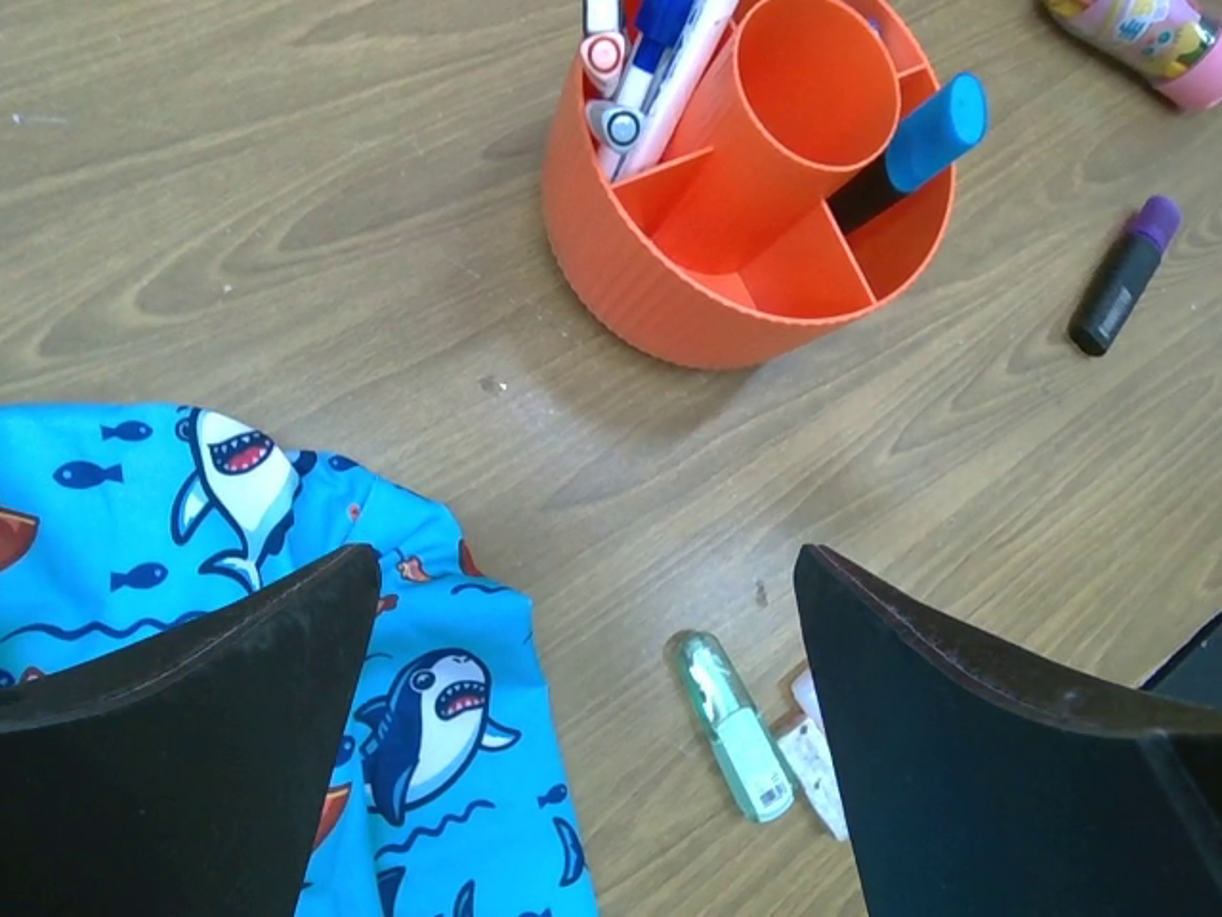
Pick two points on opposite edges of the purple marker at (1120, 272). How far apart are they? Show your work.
Actual size: about 2.6 cm
Edge pixels: (1103, 262), (1144, 286)
Size in pixels = sqrt((1144 - 1103)^2 + (286 - 262)^2) = 48 px
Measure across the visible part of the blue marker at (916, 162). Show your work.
Actual size: about 1.8 cm
Edge pixels: (895, 136), (929, 178)
Size in pixels = sqrt((929 - 895)^2 + (178 - 136)^2) = 54 px
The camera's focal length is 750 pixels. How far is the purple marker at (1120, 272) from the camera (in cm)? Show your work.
Distance from the camera = focal length * actual size / size in pixels = 750 * 2.6 / 48 = 40.6 cm
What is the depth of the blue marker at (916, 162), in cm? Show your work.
Distance from the camera = focal length * actual size / size in pixels = 750 * 1.8 / 54 = 25.0 cm
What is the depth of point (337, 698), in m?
0.13
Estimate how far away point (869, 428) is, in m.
0.37
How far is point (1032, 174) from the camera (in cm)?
42.5
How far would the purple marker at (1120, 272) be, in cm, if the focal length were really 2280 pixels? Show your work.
Distance from the camera = focal length * actual size / size in pixels = 2280 * 2.6 / 48 = 123.5 cm
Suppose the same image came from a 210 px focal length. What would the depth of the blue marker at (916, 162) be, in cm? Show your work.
Distance from the camera = focal length * actual size / size in pixels = 210 * 1.8 / 54 = 7.0 cm
